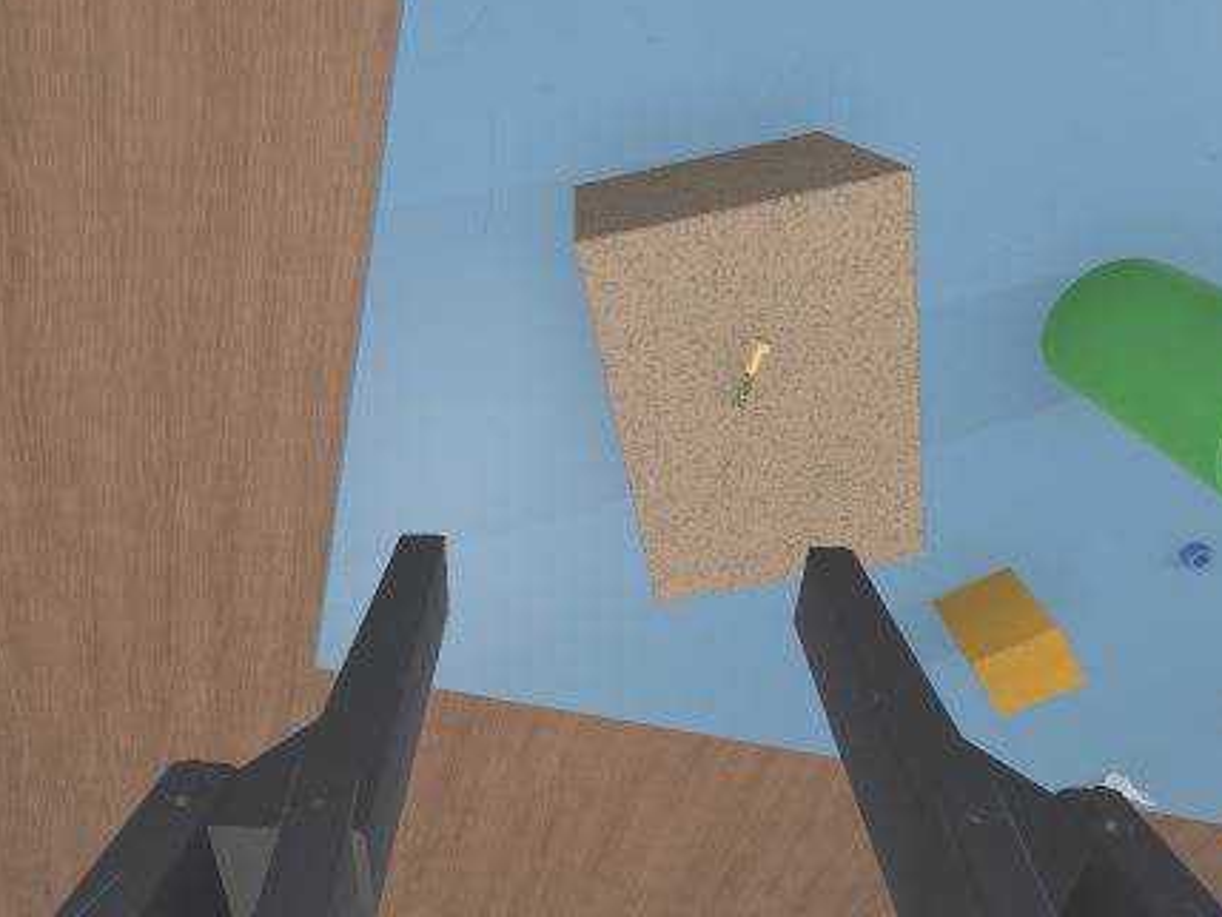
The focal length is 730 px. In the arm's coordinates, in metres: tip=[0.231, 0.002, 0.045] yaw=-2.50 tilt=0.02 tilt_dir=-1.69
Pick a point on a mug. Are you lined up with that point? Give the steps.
Mug: at (1192, 377)
Going straight down, the gripper lands at: (601, 330)
Gap right in the picture ≈ 0.212 m
Gap up in the picture ≈ -0.016 m
Picture right, in the arm's axes = (cos(yaw), sin(yaw)) = (cos(-2.50), sin(-2.50)) = (-0.801, -0.598)
Picture up, in the arm's axes = (-sin(yaw), cos(yaw)) = (0.598, -0.801)
Move = gap right × picture right + gap up × picture up = 0.212 × (-0.801, -0.598) + (-0.016) × (0.598, -0.801) = (-0.179, -0.114) m
Goal = tip + move = (0.231, 0.002) + (-0.179, -0.114) = (0.052, -0.112) m
Distance to move = √((-0.179)² + (-0.114)²) = 0.212 m
Lined up (within 0.02 m)? 0.212 ≥ 0.02, so no
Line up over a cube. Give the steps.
Cube: at (1009, 642)
Going straight down, the gripper lands at: (601, 330)
Gap right in the picture ≈ 0.213 m
Gap up in the picture ≈ -0.179 m
Picture right, in the arm's axes = (cos(yaw), sin(yaw)) = (cos(-2.50), sin(-2.50)) = (-0.801, -0.598)
Picture up, in the arm's axes = (-sin(yaw), cos(yaw)) = (0.598, -0.801)
Move = gap right × picture right + gap up × picture up = 0.213 × (-0.801, -0.598) + (-0.179) × (0.598, -0.801) = (-0.278, 0.016) m
Goal = tip + move = (0.231, 0.002) + (-0.278, 0.016) = (-0.047, 0.018) m
Distance to move = √((-0.278)² + 0.016²) = 0.278 m
Lined up before moving (within 0.02 m)? 0.278 ≥ 0.02, so no
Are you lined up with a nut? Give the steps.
Nut: at (1197, 556)
Going straight down, the gripper lands at: (601, 330)
Gap right in the picture ≈ 0.330 m
Gap up in the picture ≈ -0.156 m
Picture right, in the arm's axes = (cos(yaw), sin(yaw)) = (cos(-2.50), sin(-2.50)) = (-0.801, -0.598)
Picture up, in the arm's axes = (-sin(yaw), cos(yaw)) = (0.598, -0.801)
Move = gap right × picture right + gap up × picture up = 0.330 × (-0.801, -0.598) + (-0.156) × (0.598, -0.801) = (-0.358, -0.072) m
Goal = tip + move = (0.231, 0.002) + (-0.358, -0.072) = (-0.127, -0.070) m
Distance to move = √((-0.358)² + (-0.072)²) = 0.365 m
Lined up (within 0.02 m)? 0.365 ≥ 0.02, so no
